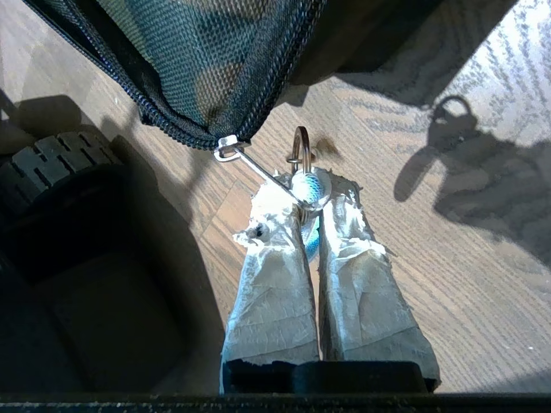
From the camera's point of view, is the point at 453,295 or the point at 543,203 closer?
the point at 543,203

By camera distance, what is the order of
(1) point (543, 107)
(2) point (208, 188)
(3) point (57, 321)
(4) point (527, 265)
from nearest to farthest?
(1) point (543, 107) → (4) point (527, 265) → (3) point (57, 321) → (2) point (208, 188)

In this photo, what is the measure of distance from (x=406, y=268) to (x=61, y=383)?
0.321 meters

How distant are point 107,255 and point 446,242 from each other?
0.372 metres

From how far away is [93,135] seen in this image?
45.1 centimetres

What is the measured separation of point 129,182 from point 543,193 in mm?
441

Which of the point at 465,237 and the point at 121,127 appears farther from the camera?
the point at 121,127

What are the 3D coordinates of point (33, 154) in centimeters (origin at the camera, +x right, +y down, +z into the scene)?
(-25.2, -5.4, 37.9)

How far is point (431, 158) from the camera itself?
261mm

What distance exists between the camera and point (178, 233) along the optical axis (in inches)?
18.90

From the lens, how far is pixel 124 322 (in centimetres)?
42.6

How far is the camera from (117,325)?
415mm

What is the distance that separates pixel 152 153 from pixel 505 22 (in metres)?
0.367

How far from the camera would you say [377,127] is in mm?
274

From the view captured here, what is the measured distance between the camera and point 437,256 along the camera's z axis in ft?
0.943

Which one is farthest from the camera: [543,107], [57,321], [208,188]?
[208,188]

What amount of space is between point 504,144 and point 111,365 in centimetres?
41.6

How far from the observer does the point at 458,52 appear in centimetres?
22.5

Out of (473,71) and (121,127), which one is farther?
(121,127)

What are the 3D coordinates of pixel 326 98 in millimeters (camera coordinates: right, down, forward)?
(40, -84, 289)

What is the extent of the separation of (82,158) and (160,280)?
0.198 metres

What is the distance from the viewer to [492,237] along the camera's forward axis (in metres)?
0.258

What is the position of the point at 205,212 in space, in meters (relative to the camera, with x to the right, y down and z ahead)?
(-0.082, 0.007, 0.430)
